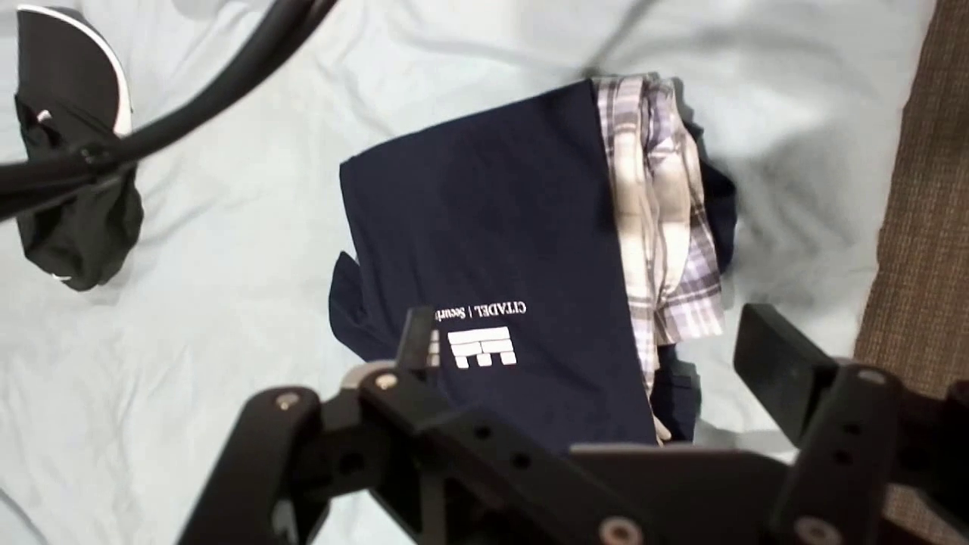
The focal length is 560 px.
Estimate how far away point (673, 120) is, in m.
0.35
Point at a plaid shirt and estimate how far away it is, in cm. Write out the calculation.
Pixel: (671, 205)
Opposite edges: (639, 75), (682, 340)
Span in the image = √((682 − 639)² + (340 − 75)²) = 268 px
Real span ≈ 17.7 cm
Distance from the camera = focal length × real span ÷ span in the image = 560 × 17.7 ÷ 268 = 37.0 cm
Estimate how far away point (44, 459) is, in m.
0.72
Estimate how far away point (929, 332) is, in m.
0.88
